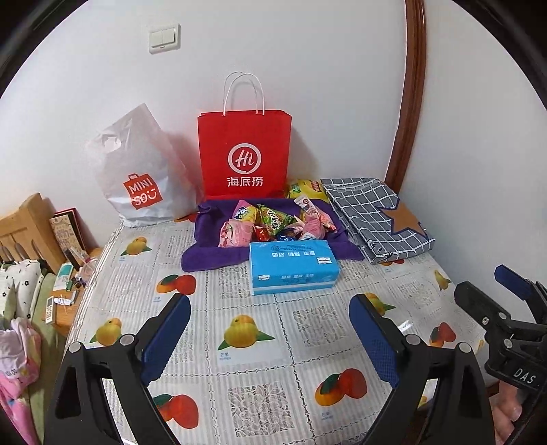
Where in 3D space is the blue tissue pack, relative to the camera? Use the camera axes x right, y down, z forward and give the answer in millimeters.
Answer:
(22, 48, 350)
